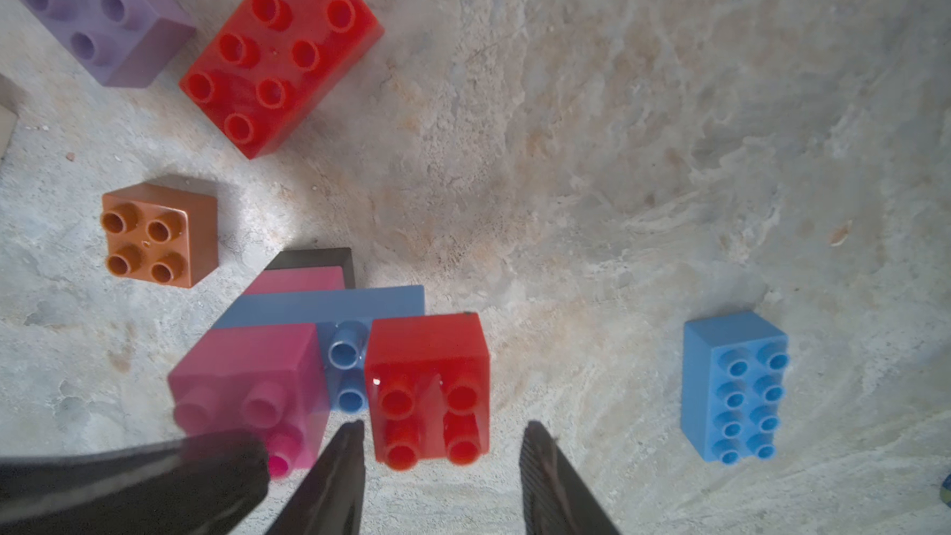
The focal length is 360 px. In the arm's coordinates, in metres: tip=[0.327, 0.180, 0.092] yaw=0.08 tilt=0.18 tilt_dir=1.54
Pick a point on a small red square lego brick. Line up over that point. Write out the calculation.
Small red square lego brick: at (428, 357)
Going straight down, the gripper lands at: (441, 439)
Error right in the image ≈ -0.004 m
Error up in the image ≈ 0.025 m
Image right, in the arm's axes = (cos(yaw), sin(yaw)) = (cos(0.08), sin(0.08)) = (0.997, 0.080)
Image up, in the arm's axes = (-sin(yaw), cos(yaw)) = (-0.080, 0.997)
Move = error right * image right + error up * image up = -0.004 * (0.997, 0.080) + 0.025 * (-0.080, 0.997) = (-0.006, 0.025) m
New position = tip + move = (0.327, 0.180) + (-0.006, 0.025) = (0.321, 0.205) m
Distance to move = sqrt((-0.006)^2 + 0.025^2) = 0.026 m
Lined up before the move (within 0.02 m)? 0.026 >= 0.02, so no
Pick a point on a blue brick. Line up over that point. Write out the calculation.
Blue brick: at (735, 349)
Going straight down, the gripper lands at: (441, 439)
Error right in the image ≈ 0.127 m
Error up in the image ≈ -0.013 m, ignoring height (the point only appears above the landing spot because of the viewpoint)
Image right, in the arm's axes = (cos(yaw), sin(yaw)) = (cos(0.08), sin(0.08)) = (0.997, 0.080)
Image up, in the arm's axes = (-sin(yaw), cos(yaw)) = (-0.080, 0.997)
Move = error right * image right + error up * image up = 0.127 * (0.997, 0.080) + (-0.013) * (-0.080, 0.997) = (0.128, -0.003) m
New position = tip + move = (0.327, 0.180) + (0.128, -0.003) = (0.455, 0.177) m
Distance to move = sqrt(0.128^2 + (-0.003)^2) = 0.128 m
Lined up before the move (within 0.02 m)? 0.128 >= 0.02, so no
